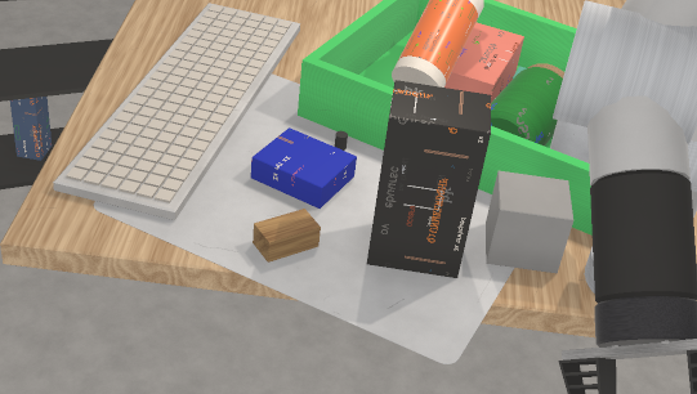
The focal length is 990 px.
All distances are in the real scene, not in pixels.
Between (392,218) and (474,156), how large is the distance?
0.346 feet

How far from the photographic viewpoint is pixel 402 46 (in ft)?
4.370

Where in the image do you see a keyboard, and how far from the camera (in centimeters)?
[181,113], 112.5 centimeters

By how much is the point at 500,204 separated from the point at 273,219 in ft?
0.731

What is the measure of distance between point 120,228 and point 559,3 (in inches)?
32.24

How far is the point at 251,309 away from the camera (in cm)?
225.1

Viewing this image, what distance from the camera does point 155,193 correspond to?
1.010m

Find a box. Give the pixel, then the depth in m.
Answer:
[429,178], 0.906 m

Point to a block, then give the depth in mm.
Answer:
[286,234], 962 mm

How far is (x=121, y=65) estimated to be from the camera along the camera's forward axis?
1.227 metres

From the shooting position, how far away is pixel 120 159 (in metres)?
1.051

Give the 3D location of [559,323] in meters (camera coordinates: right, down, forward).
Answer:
(0.207, 0.124, 0.961)

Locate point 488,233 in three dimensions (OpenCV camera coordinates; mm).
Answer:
(144, 38, 1009)

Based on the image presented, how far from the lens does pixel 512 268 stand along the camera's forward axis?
99.6cm

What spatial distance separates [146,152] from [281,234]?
0.201m

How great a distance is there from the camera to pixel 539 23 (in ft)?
4.197

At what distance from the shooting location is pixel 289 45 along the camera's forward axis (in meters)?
1.299
